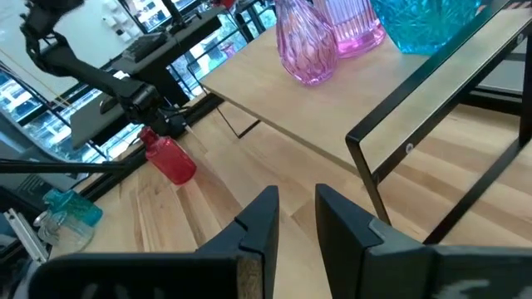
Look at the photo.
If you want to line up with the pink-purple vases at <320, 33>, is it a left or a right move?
For the pink-purple vases at <320, 33>, it's right.
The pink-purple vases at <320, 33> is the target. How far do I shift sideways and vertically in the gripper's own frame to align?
Move 3.6 cm right and 6.9 cm up.
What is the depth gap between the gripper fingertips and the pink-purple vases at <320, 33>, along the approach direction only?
18.2 cm along the approach axis.
